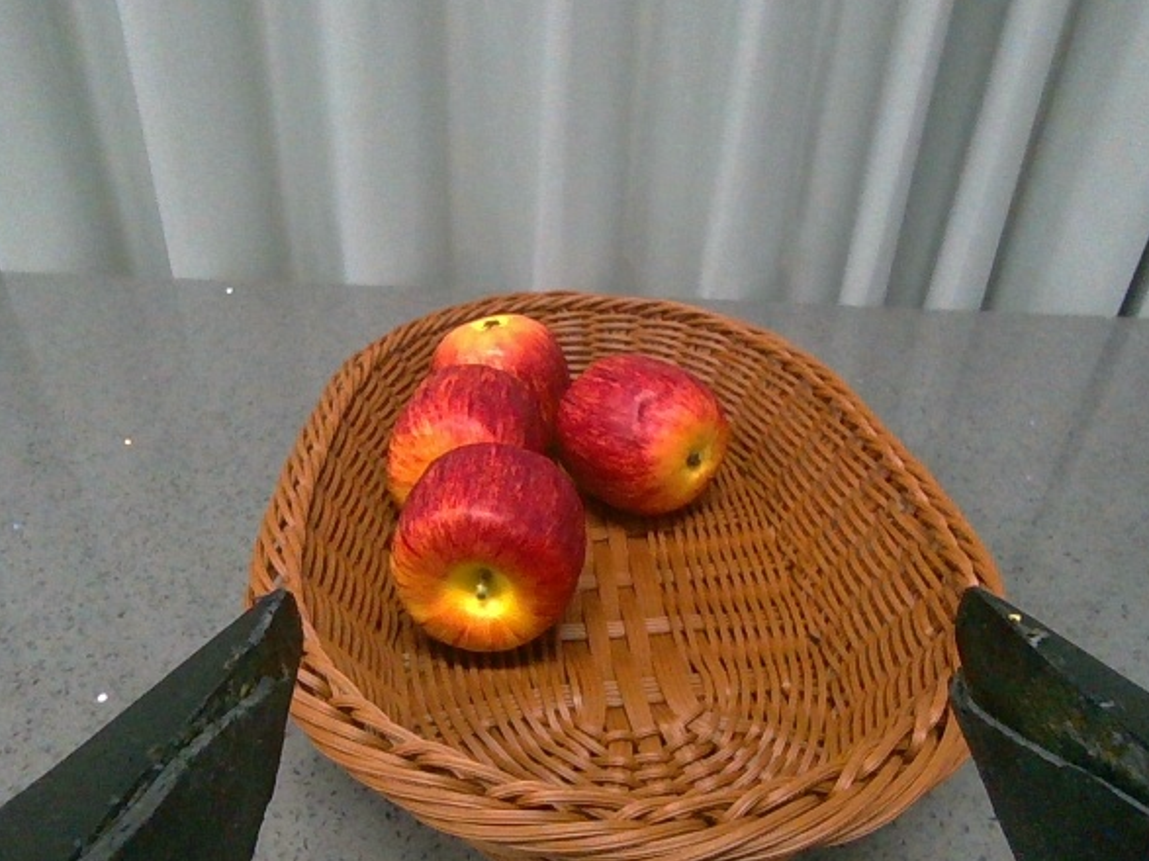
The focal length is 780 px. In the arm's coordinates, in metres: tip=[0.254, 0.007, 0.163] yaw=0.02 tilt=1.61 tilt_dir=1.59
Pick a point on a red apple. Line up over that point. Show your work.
Red apple: at (460, 406)
Spot straight below the gripper: below the image
Gap right in the image ~ -0.040 m
Gap up in the image ~ 0.200 m
Image right, in the arm's axes = (cos(yaw), sin(yaw)) = (cos(0.02), sin(0.02)) = (1.000, 0.020)
Image up, in the arm's axes = (-sin(yaw), cos(yaw)) = (-0.020, 1.000)
Move = gap right * image right + gap up * image up = -0.040 * (1.000, 0.020) + 0.200 * (-0.020, 1.000) = (-0.044, 0.199) m
New position = tip + move = (0.254, 0.007) + (-0.044, 0.199) = (0.210, 0.206) m
Length of the move = sqrt((-0.044)**2 + 0.199**2) = 0.204 m
Lined up already (within 0.02 m)? 0.204 >= 0.02, so no
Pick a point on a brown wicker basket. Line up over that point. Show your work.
Brown wicker basket: at (731, 709)
Spot straight below the gripper: below the image
Gap right in the image ~ 0.057 m
Gap up in the image ~ 0.109 m
Image right, in the arm's axes = (cos(yaw), sin(yaw)) = (cos(0.02), sin(0.02)) = (1.000, 0.020)
Image up, in the arm's axes = (-sin(yaw), cos(yaw)) = (-0.020, 1.000)
Move = gap right * image right + gap up * image up = 0.057 * (1.000, 0.020) + 0.109 * (-0.020, 1.000) = (0.055, 0.110) m
New position = tip + move = (0.254, 0.007) + (0.055, 0.110) = (0.309, 0.117) m
Length of the move = sqrt(0.055**2 + 0.110**2) = 0.123 m
Lined up already (within 0.02 m)? 0.123 >= 0.02, so no
